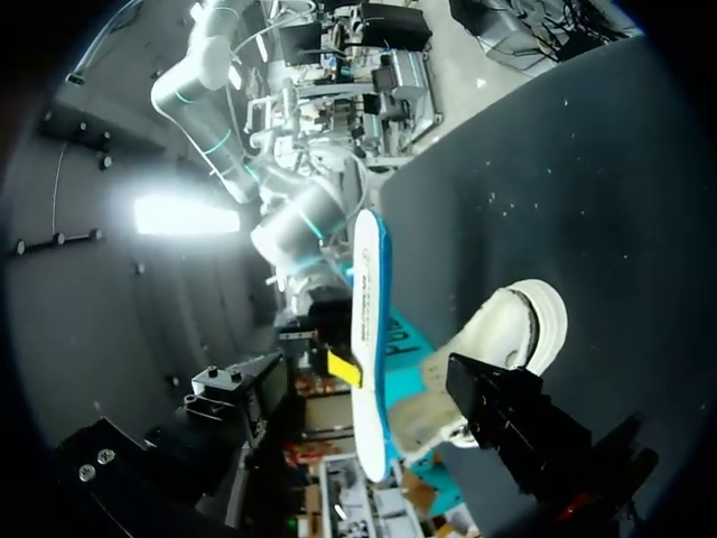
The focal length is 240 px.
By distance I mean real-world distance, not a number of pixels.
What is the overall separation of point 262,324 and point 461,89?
5.694 m

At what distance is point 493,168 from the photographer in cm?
21.2

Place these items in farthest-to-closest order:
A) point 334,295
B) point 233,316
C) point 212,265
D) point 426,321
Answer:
point 233,316 → point 212,265 → point 426,321 → point 334,295

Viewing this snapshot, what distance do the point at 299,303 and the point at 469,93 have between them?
5.104ft

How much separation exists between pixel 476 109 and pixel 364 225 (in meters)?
1.473

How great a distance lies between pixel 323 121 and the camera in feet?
10.901

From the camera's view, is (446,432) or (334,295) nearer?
(446,432)

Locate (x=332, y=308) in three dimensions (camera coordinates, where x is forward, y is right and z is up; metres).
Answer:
(0.279, -0.040, -0.040)

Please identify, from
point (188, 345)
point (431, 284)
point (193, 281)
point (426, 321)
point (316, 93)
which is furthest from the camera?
point (193, 281)

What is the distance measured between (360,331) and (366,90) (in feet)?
7.386

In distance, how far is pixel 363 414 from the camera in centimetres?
18.0

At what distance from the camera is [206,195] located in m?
3.136

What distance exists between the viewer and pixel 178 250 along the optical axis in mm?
2529

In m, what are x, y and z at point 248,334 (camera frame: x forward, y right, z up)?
(4.772, -2.644, -1.330)

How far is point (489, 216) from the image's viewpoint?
9.45 inches

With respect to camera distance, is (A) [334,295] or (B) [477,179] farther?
(A) [334,295]

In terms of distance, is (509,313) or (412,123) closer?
(509,313)

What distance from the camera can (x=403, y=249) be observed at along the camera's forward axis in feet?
1.941

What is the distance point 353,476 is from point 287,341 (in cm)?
258.9

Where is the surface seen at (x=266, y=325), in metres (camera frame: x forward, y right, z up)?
(5.226, -2.369, -1.192)

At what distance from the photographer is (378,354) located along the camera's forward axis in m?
0.139

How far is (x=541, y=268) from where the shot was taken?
170 millimetres

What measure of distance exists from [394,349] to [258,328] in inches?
214.39
